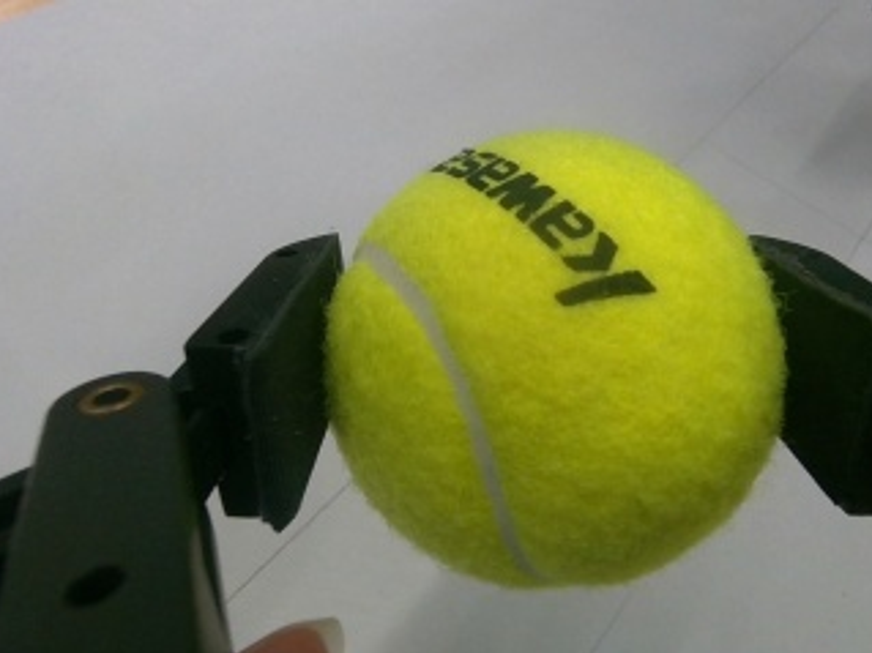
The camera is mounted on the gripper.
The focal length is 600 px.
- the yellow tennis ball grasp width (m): 0.067
